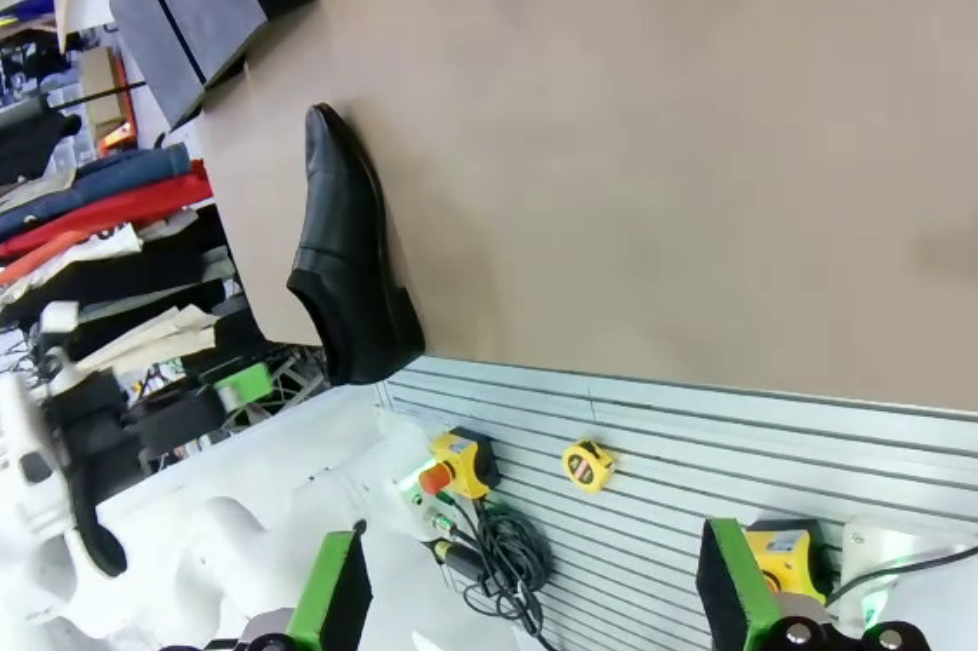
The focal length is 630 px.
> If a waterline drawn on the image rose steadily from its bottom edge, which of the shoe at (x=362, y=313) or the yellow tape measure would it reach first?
the yellow tape measure
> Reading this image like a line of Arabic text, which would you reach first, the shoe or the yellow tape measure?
the yellow tape measure
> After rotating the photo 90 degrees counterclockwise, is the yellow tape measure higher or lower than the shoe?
higher
